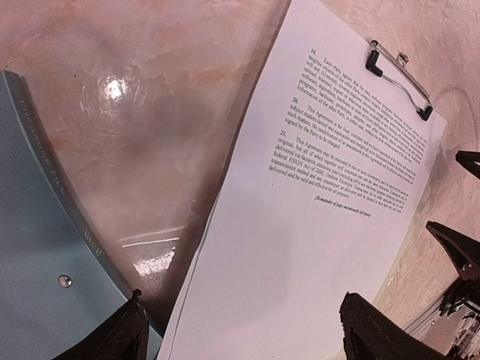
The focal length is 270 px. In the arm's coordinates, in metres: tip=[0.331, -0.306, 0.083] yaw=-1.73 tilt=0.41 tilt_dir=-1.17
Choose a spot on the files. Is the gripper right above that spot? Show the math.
Files: pixel (322, 225)
Spot straight below the gripper: (203, 239)
Gap right in the image ≈ 0.090 m
Gap up in the image ≈ -0.008 m (as if seen from straight overhead; perspective puts the point's pixel above the landing spot)
Image right, in the arm's axes = (cos(yaw), sin(yaw)) = (cos(-1.73), sin(-1.73)) = (-0.159, -0.987)
Image up, in the arm's axes = (-sin(yaw), cos(yaw)) = (0.987, -0.159)
Move = gap right * image right + gap up * image up = 0.090 * (-0.159, -0.987) + (-0.008) * (0.987, -0.159) = (-0.022, -0.088) m
New position = tip + move = (0.331, -0.306) + (-0.022, -0.088) = (0.309, -0.394) m
Distance to move = sqrt((-0.022)^2 + (-0.088)^2) = 0.091 m
Lined up (within 0.02 m)? 0.091 >= 0.02, so no
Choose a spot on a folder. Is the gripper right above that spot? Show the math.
Folder: pixel (37, 285)
Spot straight below the gripper: (203, 239)
Gap right in the image ≈ -0.105 m
Gap up in the image ≈ -0.010 m
Image right, in the arm's axes = (cos(yaw), sin(yaw)) = (cos(-1.73), sin(-1.73)) = (-0.159, -0.987)
Image up, in the arm's axes = (-sin(yaw), cos(yaw)) = (0.987, -0.159)
Move = gap right * image right + gap up * image up = -0.105 * (-0.159, -0.987) + (-0.010) * (0.987, -0.159) = (0.007, 0.105) m
New position = tip + move = (0.331, -0.306) + (0.007, 0.105) = (0.338, -0.201) m
Distance to move = sqrt(0.007^2 + 0.105^2) = 0.105 m
Lined up (within 0.02 m)? 0.105 >= 0.02, so no
